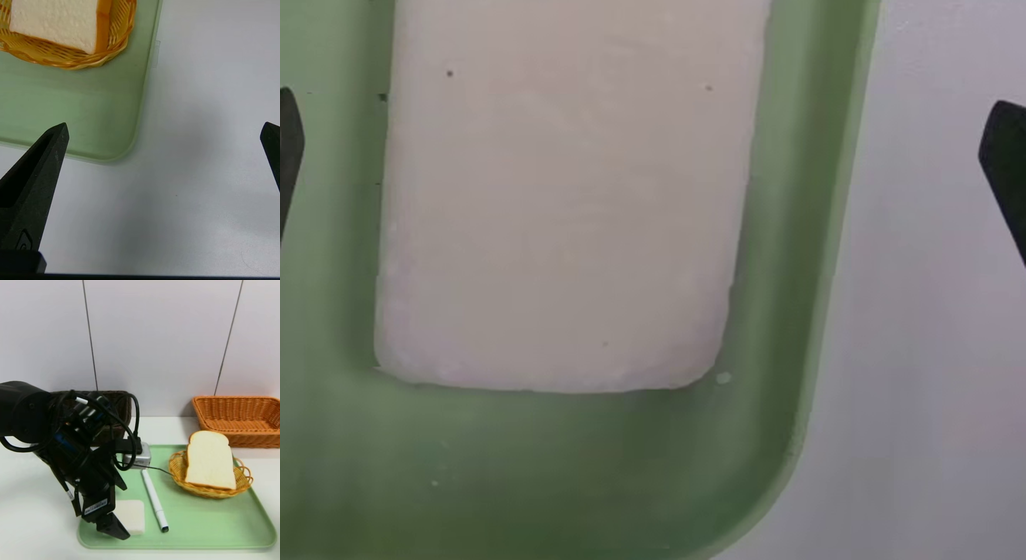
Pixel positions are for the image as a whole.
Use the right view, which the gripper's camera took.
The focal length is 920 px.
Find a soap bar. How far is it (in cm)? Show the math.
Pixel: (572, 131)
Edges: (388, 120), (750, 152)
Apparent span = sqrt((750 - 388)^2 + (152 - 120)^2) = 363 px
Physical span ≈ 5.9 cm
Distance from the camera = focal length * physical span / apparent span = 920 * 5.9 / 363 = 15.0 cm
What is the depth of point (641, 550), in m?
0.19
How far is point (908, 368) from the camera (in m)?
0.19
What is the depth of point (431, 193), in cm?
14.6
